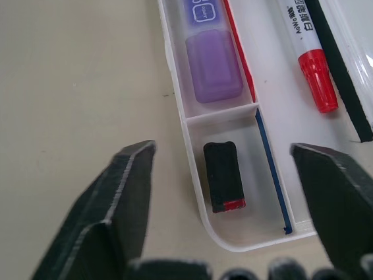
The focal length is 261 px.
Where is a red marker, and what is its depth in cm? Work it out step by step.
Position in the image: (307, 36)
Endpoints: (292, 40), (315, 31)
Apparent size = √((315 − 292)² + (40 − 31)²) = 25 px
Real size ≈ 1.2 cm
Depth = focal length × real size / apparent size = 261 × 1.2 / 25 = 12.5 cm
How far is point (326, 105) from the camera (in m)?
0.129
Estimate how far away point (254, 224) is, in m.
0.121
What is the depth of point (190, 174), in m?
0.130
